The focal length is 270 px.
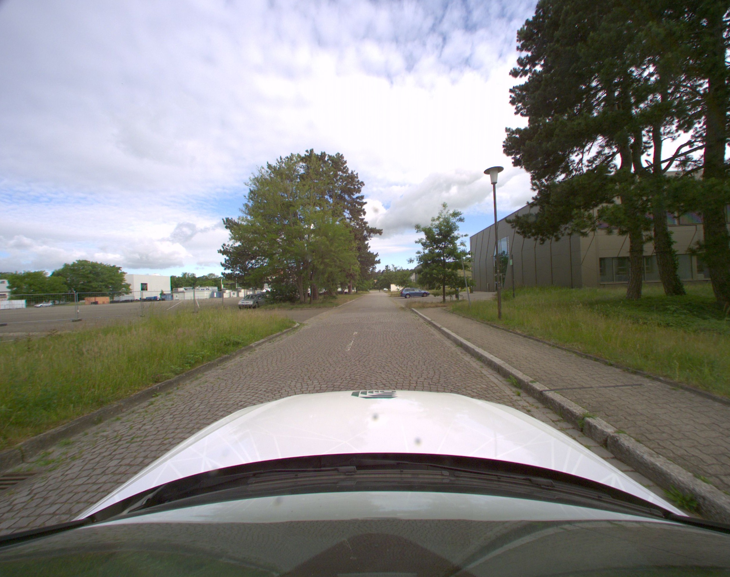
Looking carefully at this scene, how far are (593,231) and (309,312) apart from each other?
16677mm

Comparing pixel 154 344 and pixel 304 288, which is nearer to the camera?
pixel 154 344

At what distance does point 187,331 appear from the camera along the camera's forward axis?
676 cm

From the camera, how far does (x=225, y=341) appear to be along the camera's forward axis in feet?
25.5

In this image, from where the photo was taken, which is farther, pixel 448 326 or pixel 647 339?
pixel 448 326

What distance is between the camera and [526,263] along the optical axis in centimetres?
3183

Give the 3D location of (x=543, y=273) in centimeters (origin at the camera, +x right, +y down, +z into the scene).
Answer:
(1807, -137, 2848)

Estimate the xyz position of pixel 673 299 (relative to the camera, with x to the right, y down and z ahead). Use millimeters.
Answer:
(13324, 538, 11991)

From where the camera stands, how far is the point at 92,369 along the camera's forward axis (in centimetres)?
470

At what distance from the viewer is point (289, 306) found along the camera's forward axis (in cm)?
2448

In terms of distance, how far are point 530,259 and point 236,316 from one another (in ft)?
103

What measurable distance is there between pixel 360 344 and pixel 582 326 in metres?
5.64

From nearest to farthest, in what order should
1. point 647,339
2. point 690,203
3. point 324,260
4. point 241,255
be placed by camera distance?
point 647,339 < point 690,203 < point 324,260 < point 241,255

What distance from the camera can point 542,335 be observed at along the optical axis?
6.84 m

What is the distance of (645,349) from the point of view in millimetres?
4448

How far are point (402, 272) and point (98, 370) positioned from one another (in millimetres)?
49516

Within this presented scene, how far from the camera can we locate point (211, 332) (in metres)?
7.04

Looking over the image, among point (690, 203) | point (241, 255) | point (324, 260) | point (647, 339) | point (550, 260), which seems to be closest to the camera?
point (647, 339)

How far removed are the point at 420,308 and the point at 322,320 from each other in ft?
24.0

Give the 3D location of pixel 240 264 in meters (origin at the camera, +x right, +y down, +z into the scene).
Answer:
(-14.45, -2.50, 30.40)

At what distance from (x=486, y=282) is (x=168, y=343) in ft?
145

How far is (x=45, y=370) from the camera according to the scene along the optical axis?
4.65m

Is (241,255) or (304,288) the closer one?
(304,288)
